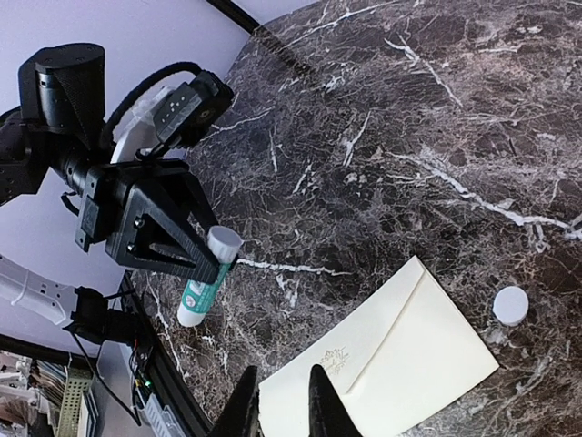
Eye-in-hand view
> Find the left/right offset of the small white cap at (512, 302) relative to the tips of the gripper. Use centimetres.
Right 14.0 centimetres
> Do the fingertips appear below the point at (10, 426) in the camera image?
No
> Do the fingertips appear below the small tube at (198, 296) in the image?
Yes
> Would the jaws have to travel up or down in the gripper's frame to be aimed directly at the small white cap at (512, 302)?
Down
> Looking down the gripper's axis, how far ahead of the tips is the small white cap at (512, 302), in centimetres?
5.2 centimetres
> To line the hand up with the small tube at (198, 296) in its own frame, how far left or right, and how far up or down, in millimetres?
Left 60 millimetres / down 54 millimetres
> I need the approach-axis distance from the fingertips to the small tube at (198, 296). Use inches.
4.2 inches
